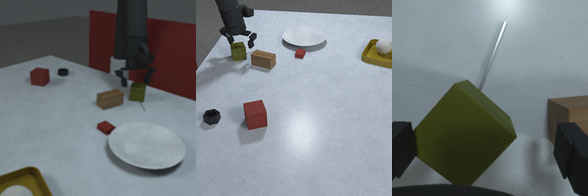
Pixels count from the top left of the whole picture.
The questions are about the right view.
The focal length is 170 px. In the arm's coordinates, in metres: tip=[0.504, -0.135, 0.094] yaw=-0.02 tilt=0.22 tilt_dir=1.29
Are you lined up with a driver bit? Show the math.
Driver bit: at (493, 55)
Where the gripper would land: (485, 134)
Offset right in the image ≈ 0.004 m
Offset up in the image ≈ 0.049 m
Image right, in the arm's axes = (cos(yaw), sin(yaw)) = (cos(-0.02), sin(-0.02)) = (1.000, -0.020)
Image up, in the arm's axes = (-sin(yaw), cos(yaw)) = (0.020, 1.000)
Move = offset right · image right + offset up · image up = 0.004 · (1.000, -0.020) + 0.049 · (0.020, 1.000) = (0.005, 0.049) m
Goal = tip + move = (0.504, -0.135) + (0.005, 0.049) = (0.509, -0.086) m
Distance to move = √(0.005² + 0.049²) = 0.049 m
Lined up (within 0.02 m)? 0.049 ≥ 0.02, so no
